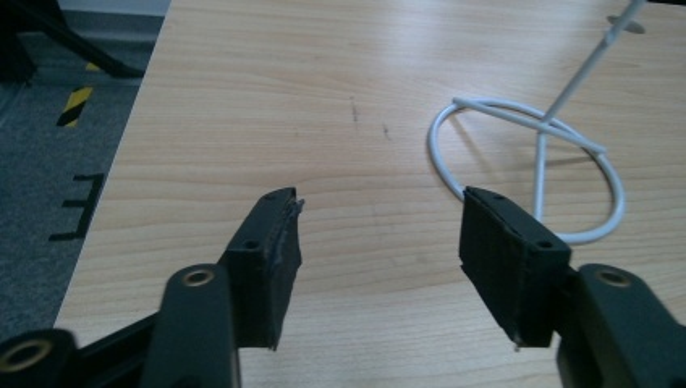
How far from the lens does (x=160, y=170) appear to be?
7.91 inches

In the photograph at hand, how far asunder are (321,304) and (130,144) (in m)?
0.150

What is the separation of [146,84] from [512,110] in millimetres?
282

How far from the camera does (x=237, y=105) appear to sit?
24.5 cm

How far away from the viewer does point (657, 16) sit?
0.490 metres

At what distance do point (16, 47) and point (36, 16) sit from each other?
0.603 ft

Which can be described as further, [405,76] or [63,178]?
[63,178]

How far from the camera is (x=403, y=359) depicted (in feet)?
0.506

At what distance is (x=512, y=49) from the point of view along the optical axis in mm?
361

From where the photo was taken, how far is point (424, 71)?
308 millimetres

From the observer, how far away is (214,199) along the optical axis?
19.3 cm

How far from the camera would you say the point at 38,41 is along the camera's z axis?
119.1 cm

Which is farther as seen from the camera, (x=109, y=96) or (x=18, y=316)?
(x=109, y=96)

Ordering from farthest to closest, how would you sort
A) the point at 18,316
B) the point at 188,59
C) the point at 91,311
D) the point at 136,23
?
the point at 136,23
the point at 18,316
the point at 188,59
the point at 91,311

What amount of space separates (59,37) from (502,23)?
121.1 cm

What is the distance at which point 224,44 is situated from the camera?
291mm

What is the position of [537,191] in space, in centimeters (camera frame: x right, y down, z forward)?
(11.7, -0.2, 21.1)

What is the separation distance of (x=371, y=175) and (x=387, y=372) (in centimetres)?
11.4

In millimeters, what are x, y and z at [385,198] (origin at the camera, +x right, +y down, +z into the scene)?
(26, 2, 212)

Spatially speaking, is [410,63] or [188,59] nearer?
[188,59]

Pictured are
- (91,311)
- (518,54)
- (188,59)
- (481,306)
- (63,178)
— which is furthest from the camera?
(63,178)

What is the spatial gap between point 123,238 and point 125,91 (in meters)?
1.222

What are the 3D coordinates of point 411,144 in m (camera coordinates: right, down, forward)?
(0.048, -0.035, 0.245)
